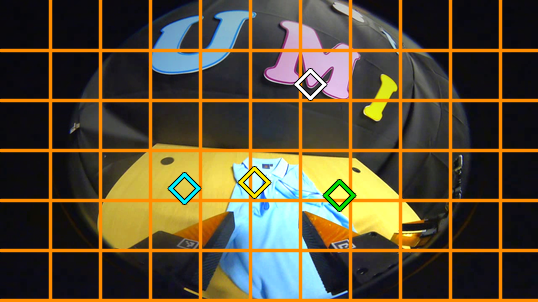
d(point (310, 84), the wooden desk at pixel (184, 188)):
518 mm
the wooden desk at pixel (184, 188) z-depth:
294 mm
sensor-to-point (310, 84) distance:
375 mm
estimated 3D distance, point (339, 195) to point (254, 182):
279 mm
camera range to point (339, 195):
375 mm
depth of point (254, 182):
367 mm
